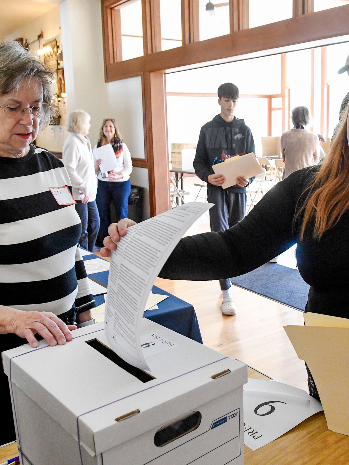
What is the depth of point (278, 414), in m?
0.989
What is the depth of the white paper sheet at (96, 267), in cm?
244.3
